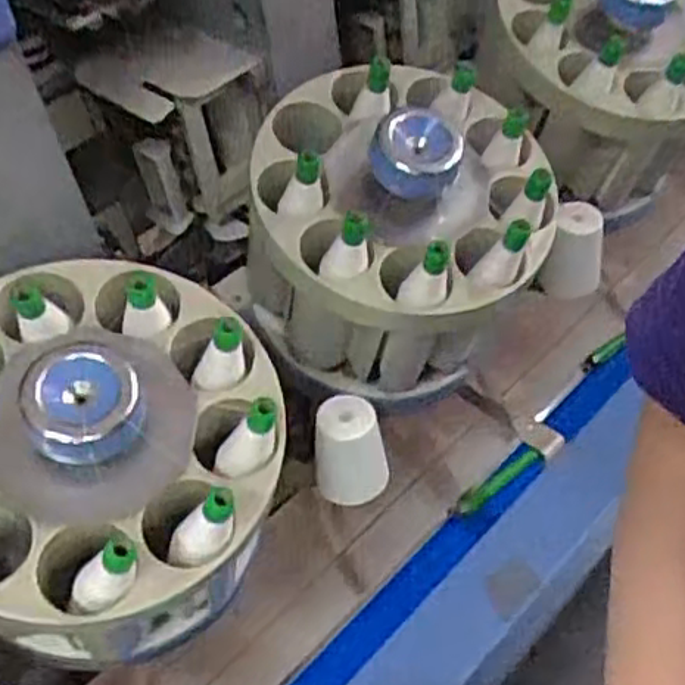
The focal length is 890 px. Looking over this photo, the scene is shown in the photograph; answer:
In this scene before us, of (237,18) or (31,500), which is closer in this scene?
(31,500)

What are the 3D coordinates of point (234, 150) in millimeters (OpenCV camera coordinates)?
(-105, -188, 891)

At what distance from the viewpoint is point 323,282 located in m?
0.673

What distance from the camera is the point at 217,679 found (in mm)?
1080

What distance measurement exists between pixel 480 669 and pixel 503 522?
173 mm

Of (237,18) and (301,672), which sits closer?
(237,18)

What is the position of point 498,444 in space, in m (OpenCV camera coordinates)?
(0.228, 0.148, 1.292)

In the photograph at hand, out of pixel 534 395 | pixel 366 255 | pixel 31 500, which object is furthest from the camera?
pixel 534 395

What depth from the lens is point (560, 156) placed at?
0.829 m

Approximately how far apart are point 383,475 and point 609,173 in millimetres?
381

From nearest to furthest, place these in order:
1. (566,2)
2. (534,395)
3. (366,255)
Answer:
1. (366,255)
2. (566,2)
3. (534,395)

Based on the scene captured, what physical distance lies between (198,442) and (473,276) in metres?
0.245

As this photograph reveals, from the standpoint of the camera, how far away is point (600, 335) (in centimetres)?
146.7

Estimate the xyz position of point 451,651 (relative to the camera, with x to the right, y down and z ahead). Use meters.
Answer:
(0.122, 0.346, 0.990)

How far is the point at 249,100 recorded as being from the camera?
0.840 metres

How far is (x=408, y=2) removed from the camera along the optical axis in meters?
0.940

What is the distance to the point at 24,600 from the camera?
53.8cm

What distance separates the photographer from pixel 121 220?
3.053ft

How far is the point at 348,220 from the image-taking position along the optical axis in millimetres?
652

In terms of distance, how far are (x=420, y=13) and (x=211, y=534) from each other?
0.660 metres

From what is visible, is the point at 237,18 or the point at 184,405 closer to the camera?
the point at 184,405

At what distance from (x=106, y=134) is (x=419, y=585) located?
25.14 inches

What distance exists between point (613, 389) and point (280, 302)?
0.609m
